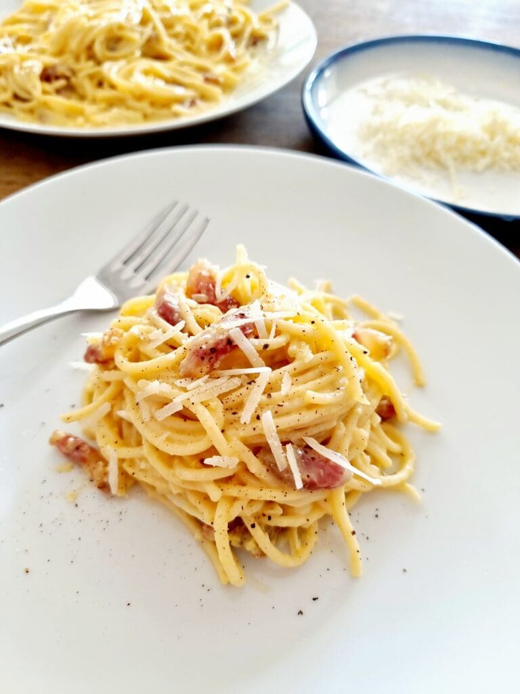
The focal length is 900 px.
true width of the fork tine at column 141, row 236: 0.005 meters
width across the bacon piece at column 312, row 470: 0.013 meters
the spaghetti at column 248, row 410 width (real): 0.120 meters
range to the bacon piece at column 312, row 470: 0.294 meters
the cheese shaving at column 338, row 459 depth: 0.294 meters
